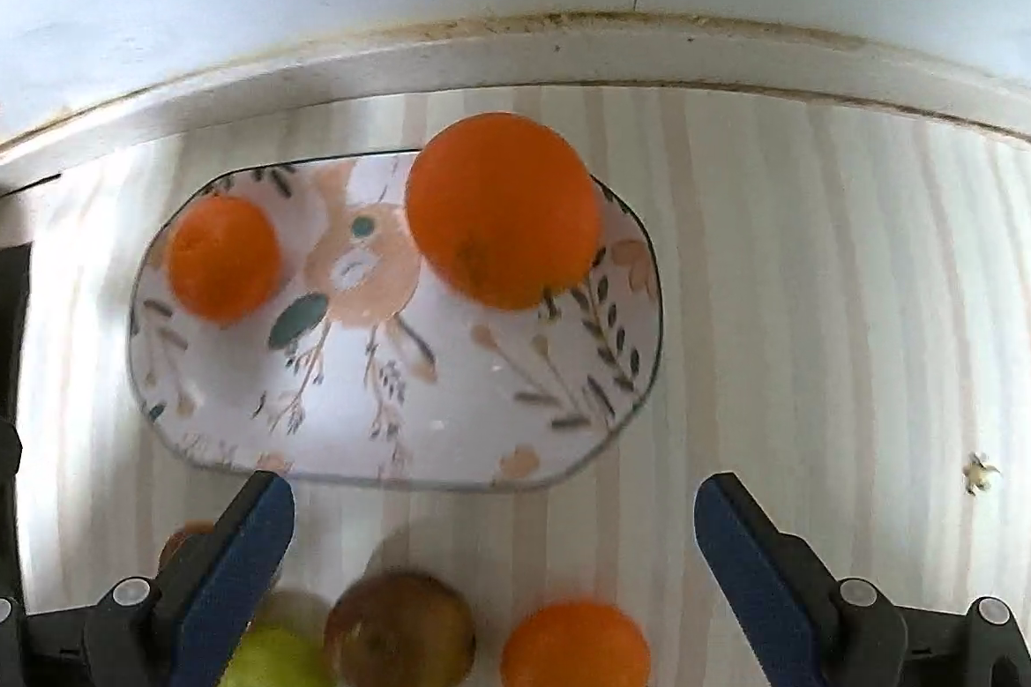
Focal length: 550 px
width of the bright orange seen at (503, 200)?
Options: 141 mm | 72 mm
72 mm

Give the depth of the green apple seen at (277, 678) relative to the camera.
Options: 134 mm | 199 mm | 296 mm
199 mm

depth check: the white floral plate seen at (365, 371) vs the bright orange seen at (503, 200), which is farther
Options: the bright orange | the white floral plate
the white floral plate

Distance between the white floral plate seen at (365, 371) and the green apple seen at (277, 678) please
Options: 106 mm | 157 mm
157 mm

